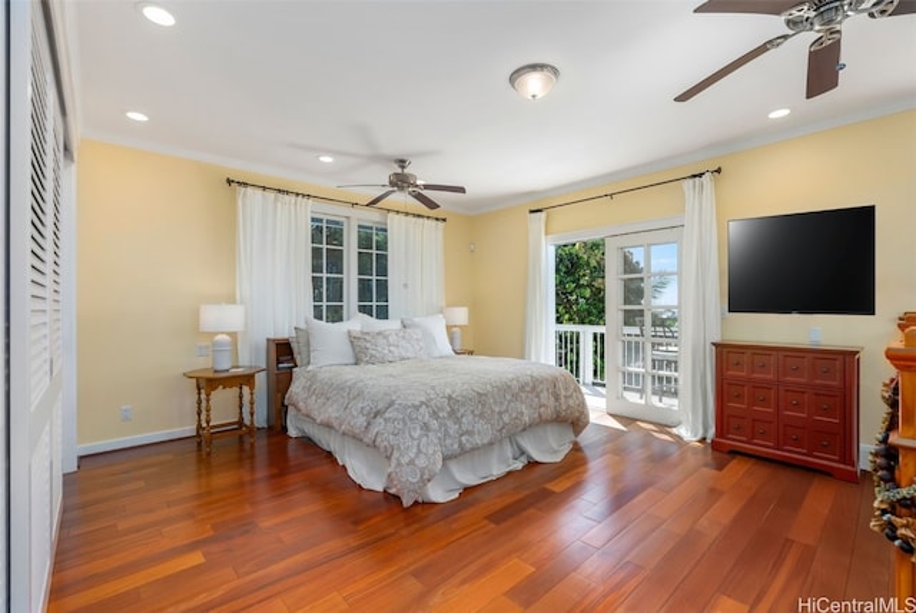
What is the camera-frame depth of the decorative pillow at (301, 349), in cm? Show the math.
Edge pixels: (297, 326), (302, 367)
Physical size across the view: about 38.7 cm
Size in the image = sqrt((302 - 297)^2 + (367 - 326)^2) = 41 px
Focal length: about 420 px
Distance = focal length * physical size / size in the image = 420 * 38.7 / 41 = 396.4 cm
